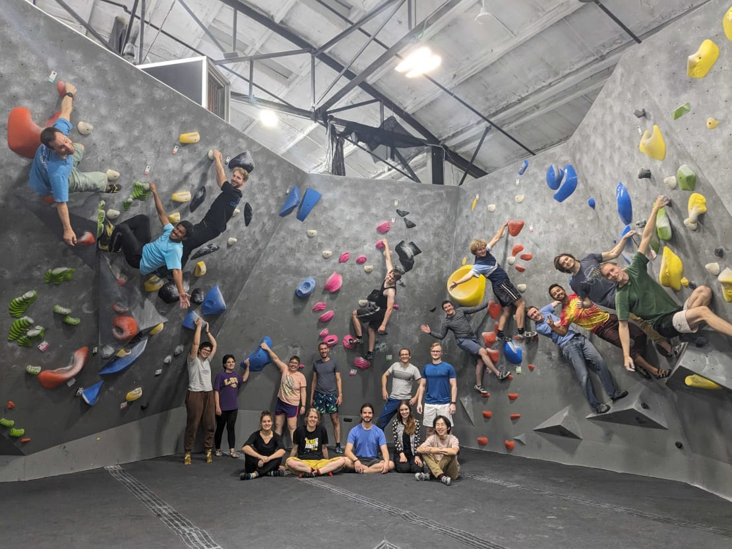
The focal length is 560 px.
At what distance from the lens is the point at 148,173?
4289mm

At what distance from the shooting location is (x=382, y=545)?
2916mm

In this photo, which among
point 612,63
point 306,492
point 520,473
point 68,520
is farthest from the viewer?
point 612,63

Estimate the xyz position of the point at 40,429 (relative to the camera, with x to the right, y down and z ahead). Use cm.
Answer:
(-263, 125, 453)

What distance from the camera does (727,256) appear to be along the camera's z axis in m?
3.48

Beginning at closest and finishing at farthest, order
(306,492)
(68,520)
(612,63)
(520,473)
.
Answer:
(68,520) → (306,492) → (520,473) → (612,63)

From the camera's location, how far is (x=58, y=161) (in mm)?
3512

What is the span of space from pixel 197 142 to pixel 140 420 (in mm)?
2878

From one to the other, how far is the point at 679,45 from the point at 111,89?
3.63m

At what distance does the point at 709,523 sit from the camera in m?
3.24

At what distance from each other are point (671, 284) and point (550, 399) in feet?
6.50

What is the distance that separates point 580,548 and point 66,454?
165 inches

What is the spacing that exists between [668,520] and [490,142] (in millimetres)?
6157

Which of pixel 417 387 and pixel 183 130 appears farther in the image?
pixel 417 387

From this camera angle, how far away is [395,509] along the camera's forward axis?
3674 mm

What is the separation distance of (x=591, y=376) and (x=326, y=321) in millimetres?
2930

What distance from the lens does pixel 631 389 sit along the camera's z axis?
4.83m

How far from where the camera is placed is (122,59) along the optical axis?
12.2 feet

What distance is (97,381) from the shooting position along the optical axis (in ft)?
15.6

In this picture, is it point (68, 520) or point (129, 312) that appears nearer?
point (68, 520)

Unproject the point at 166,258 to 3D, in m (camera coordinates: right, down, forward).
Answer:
(-1.65, -0.14, 4.63)

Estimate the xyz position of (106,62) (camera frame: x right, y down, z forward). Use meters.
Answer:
(-1.68, -1.37, 3.63)
